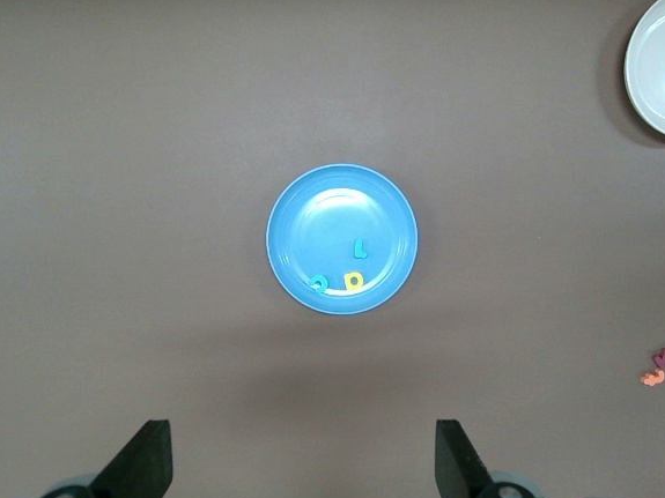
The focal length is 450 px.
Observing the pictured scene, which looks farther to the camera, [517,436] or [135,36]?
[517,436]

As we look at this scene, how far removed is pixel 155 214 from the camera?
59.3 cm

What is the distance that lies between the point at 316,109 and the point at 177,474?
539 millimetres

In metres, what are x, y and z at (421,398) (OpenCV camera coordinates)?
(0.125, 0.210, 0.623)

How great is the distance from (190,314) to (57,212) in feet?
0.723

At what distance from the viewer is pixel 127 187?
590 millimetres

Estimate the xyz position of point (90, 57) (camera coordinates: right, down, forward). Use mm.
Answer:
(-310, -246, 577)

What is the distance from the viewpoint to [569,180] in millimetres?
611

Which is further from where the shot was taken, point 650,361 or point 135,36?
point 650,361

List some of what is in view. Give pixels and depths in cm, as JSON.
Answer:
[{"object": "blue plate", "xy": [330, 208], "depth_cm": 59.8}]

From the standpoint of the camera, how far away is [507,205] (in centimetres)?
61.0

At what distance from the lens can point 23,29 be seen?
57.1 cm

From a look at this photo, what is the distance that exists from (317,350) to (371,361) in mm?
77

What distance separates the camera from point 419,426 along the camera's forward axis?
0.626 m

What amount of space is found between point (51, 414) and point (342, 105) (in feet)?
1.897

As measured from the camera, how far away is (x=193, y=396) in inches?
24.13

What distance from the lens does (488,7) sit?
587mm
